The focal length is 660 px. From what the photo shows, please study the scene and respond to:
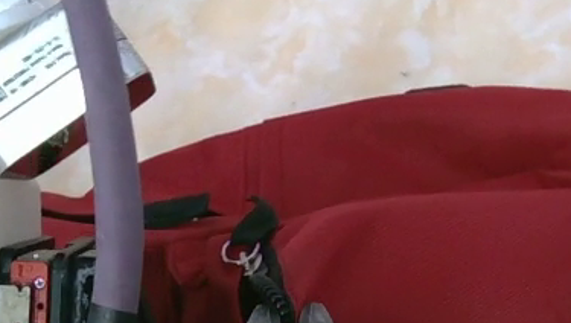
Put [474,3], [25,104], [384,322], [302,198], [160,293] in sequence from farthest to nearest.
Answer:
[474,3], [302,198], [160,293], [384,322], [25,104]

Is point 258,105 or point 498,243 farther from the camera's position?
point 258,105

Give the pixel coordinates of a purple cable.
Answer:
(78, 41)

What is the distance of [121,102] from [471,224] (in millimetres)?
169

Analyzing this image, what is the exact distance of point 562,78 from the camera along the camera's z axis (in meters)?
0.322

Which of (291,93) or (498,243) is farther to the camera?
(291,93)

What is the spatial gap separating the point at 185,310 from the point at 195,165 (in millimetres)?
81

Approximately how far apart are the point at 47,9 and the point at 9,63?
17 millimetres

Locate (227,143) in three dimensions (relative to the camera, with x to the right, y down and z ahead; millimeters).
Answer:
(-28, -8, 323)

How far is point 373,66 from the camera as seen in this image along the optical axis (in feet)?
1.182

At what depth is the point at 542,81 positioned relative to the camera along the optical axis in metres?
0.325

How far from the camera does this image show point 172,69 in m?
0.407

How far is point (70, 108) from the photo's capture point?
5.91 inches

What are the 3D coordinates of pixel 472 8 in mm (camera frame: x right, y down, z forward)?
(100, -80, 355)

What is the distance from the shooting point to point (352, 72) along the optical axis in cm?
36.3

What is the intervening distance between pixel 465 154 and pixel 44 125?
0.619 feet

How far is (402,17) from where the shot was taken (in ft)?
1.204

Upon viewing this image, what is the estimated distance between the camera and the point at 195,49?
1.335 ft
